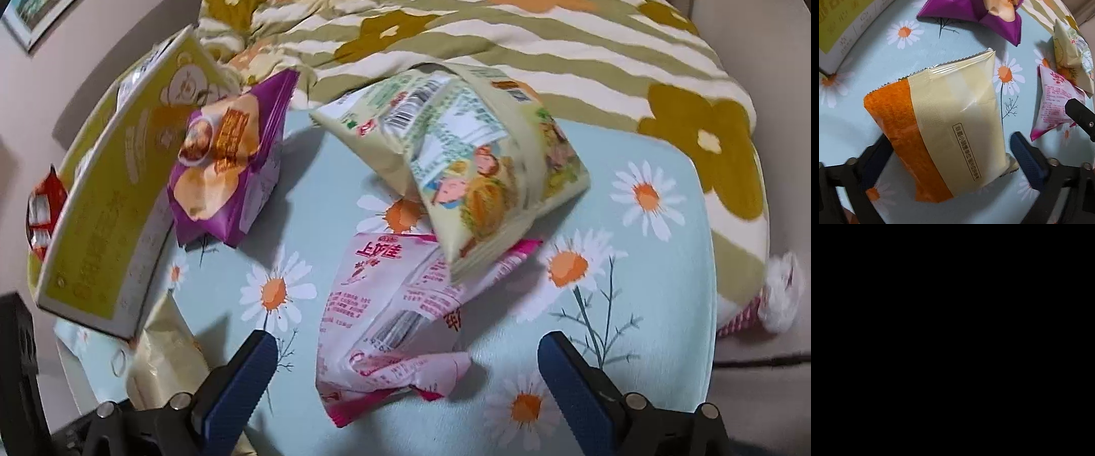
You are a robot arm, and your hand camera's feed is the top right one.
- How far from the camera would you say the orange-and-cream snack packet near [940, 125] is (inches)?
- The orange-and-cream snack packet near [940, 125] sits about 2.9 inches away.
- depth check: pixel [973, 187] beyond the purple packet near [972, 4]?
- no
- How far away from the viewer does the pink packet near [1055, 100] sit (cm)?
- Approximately 14.0 centimetres.
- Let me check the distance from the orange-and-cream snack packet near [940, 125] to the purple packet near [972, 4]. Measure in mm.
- They're about 124 millimetres apart.
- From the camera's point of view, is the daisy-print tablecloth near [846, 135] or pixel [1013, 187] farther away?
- Pixel [1013, 187] is farther.
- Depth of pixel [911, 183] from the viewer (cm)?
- Roughly 11.5 centimetres.
